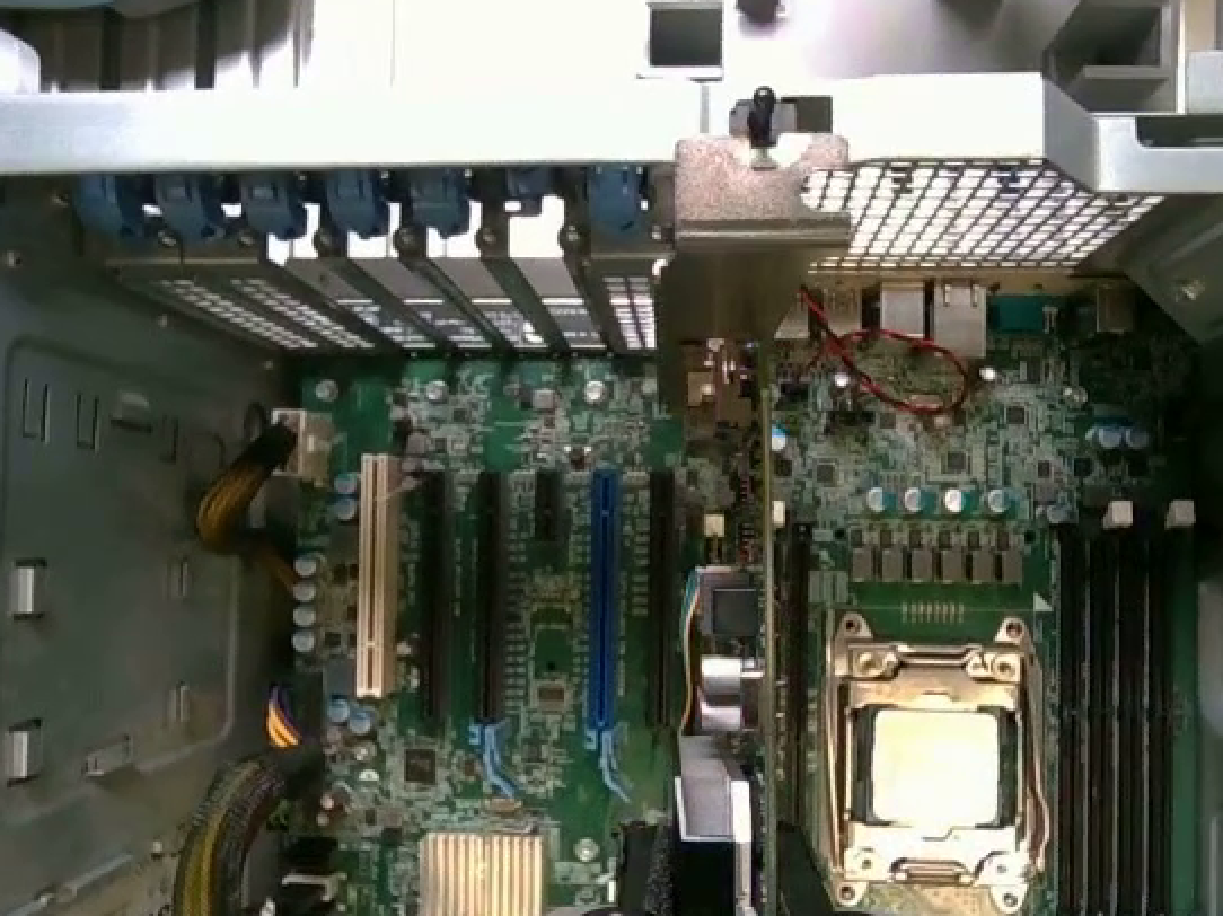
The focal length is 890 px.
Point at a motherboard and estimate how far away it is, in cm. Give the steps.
Pixel: (526, 531)
Opposite edges: (294, 639), (1190, 639)
Apparent size = 1190 - 294 = 896 px
Actual size: about 31.6 cm
Depth = focal length * actual size / apparent size = 890 * 31.6 / 896 = 31.4 cm
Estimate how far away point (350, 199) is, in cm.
20.4
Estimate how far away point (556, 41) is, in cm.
34.9
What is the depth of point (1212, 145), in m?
0.181
